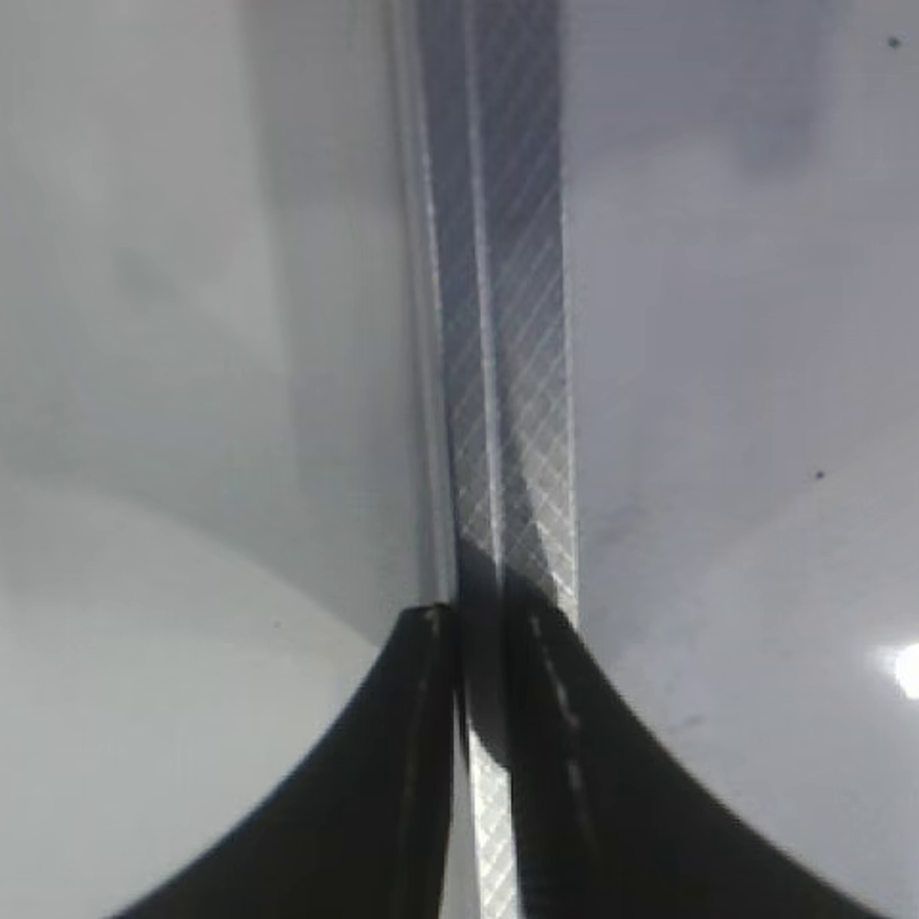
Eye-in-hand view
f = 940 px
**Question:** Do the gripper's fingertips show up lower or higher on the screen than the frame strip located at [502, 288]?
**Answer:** Lower.

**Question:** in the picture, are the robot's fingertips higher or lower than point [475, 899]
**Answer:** Higher.

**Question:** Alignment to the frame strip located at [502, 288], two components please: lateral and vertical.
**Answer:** 0.2 centimetres to the right, 5.1 centimetres up.

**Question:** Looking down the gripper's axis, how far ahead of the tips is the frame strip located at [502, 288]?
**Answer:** 1.5 centimetres.

